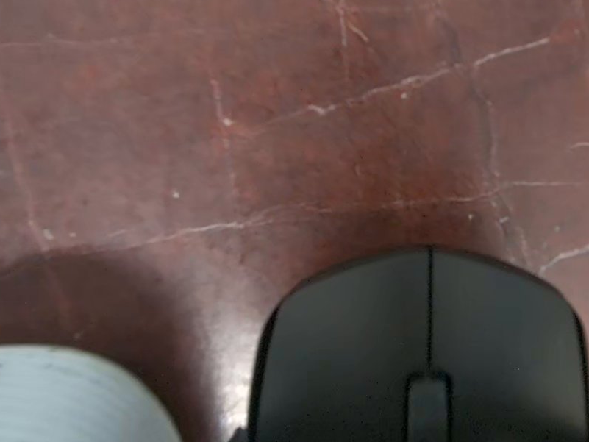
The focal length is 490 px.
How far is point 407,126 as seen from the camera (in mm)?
99

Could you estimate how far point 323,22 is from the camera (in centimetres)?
9.5

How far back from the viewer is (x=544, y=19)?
89 mm

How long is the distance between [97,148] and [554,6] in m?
0.095

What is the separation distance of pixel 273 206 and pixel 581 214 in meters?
0.068

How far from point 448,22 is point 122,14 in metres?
0.062

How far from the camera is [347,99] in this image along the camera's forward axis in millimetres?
99

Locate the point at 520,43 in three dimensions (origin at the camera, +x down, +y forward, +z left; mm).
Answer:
(-34, 91, -46)

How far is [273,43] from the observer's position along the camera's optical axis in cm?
9.8

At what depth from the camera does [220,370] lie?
121mm

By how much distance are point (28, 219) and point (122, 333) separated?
0.029m

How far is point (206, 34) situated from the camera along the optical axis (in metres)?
0.099

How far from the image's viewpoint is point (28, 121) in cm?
10.9

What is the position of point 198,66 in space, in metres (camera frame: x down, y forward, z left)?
(-0.028, 0.101, 0.017)

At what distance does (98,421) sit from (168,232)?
3.4 cm

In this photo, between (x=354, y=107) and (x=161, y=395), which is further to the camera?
(x=161, y=395)

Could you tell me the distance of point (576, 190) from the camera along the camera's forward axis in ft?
0.323

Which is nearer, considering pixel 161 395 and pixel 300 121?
pixel 300 121

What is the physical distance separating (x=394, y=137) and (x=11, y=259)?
8.2 centimetres

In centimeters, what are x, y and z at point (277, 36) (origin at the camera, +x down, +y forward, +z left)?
(-3.4, 9.7, 0.2)
